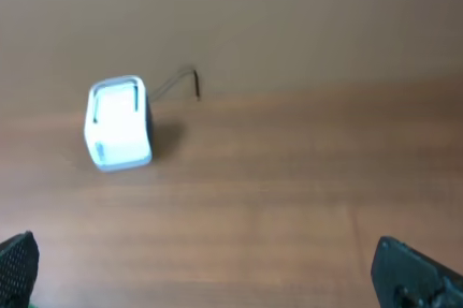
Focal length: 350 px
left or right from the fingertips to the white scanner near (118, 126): Left.
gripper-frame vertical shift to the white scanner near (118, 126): 5.5 inches down.
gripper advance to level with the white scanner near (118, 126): 15.1 inches.
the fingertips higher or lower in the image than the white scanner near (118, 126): Lower.
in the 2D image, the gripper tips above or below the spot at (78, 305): Above.
